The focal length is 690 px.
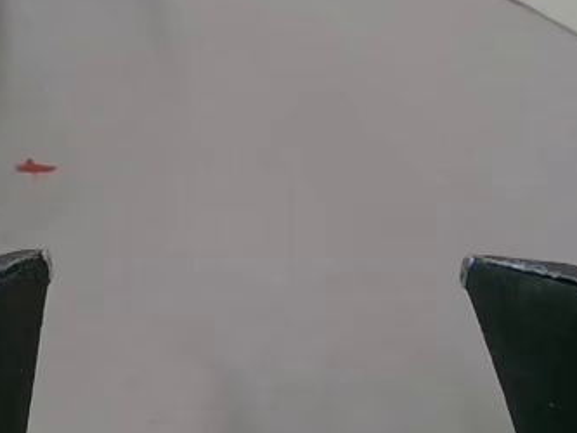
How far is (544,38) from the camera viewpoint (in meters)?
0.299

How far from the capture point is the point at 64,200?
24.3 centimetres

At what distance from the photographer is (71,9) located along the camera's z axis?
30.6 cm

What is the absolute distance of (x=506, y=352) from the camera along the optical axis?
0.314ft

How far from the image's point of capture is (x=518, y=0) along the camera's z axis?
1.037ft

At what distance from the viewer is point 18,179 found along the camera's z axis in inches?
9.75

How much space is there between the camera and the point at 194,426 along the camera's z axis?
193 mm

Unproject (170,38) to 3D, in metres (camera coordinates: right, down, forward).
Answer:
(-0.051, -0.077, 0.295)

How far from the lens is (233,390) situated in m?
0.198

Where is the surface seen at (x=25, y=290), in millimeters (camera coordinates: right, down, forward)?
(-35, 10, 89)

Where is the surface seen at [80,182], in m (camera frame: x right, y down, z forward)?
(-0.077, -0.012, 0.247)

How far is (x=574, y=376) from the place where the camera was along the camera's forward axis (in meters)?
0.080
